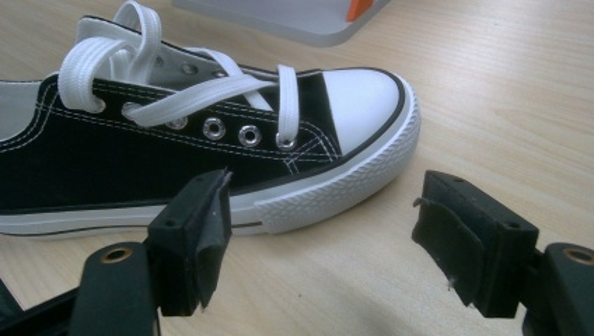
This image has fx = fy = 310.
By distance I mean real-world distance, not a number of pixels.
Pixel (429,273) and pixel (464,219) are 7.9 centimetres apart.
Depth-wise, pixel (429,273) exceeds pixel (464,219) by 6.7 centimetres.
Between pixel (111,202) and pixel (460,182), the nearer to the camera turns out to be pixel (460,182).
From where the picture was taken, pixel (150,133) is about 13.5 centimetres away.
The distance between the lens and pixel (463,18) is 27.5 centimetres.
